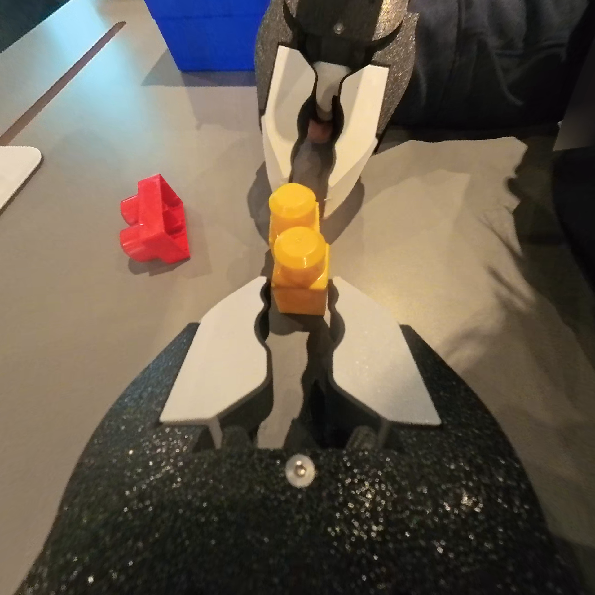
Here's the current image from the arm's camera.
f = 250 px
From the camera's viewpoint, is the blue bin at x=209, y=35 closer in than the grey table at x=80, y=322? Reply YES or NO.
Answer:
NO
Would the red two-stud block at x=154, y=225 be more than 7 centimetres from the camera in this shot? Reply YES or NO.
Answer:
YES
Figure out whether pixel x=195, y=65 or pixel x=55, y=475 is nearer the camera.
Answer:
pixel x=55, y=475
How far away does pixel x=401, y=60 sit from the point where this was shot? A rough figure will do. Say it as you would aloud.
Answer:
fifteen centimetres
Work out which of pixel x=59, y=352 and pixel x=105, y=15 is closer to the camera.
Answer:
pixel x=59, y=352
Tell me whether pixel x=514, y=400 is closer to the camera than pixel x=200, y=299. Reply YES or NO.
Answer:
YES
